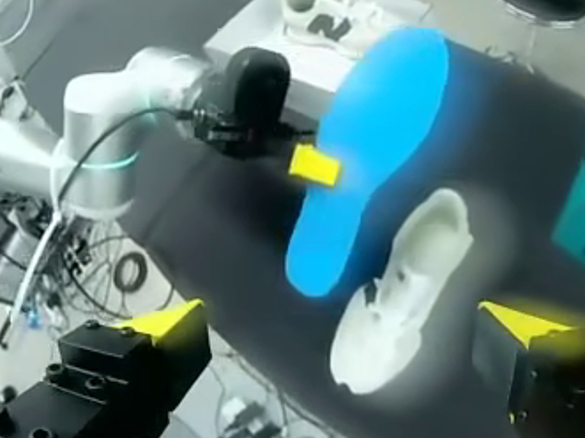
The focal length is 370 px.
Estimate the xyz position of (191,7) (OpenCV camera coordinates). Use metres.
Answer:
(-0.328, -0.621, 0.973)

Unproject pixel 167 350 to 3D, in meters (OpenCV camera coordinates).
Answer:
(-0.033, 0.034, 0.088)

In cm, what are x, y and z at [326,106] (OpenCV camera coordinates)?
(5.3, -18.6, 59.9)

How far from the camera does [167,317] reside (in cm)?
9.7

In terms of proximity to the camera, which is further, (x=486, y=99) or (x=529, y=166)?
(x=486, y=99)

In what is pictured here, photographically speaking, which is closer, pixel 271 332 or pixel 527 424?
pixel 527 424

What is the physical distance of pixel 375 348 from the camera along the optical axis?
0.429 metres

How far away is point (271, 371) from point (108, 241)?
4.886 feet

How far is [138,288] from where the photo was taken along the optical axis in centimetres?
157.3

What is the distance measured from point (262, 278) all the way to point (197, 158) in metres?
0.286

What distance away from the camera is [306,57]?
73.5cm

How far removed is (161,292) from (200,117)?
4.338ft

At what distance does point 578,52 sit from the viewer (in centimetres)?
131.1

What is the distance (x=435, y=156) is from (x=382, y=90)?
0.349m

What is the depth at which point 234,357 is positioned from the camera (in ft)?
4.131

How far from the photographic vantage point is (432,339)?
47.5 cm

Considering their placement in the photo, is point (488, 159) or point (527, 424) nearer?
point (527, 424)

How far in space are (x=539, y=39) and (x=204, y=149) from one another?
5.647 feet

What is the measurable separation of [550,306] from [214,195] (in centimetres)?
58.5

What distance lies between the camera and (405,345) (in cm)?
44.5

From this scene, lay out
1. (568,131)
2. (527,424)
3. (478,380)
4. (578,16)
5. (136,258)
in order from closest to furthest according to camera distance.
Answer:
(527,424) → (478,380) → (568,131) → (578,16) → (136,258)

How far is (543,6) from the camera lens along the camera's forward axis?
86.0 centimetres

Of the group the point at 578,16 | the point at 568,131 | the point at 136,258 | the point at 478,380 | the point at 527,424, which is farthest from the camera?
the point at 136,258
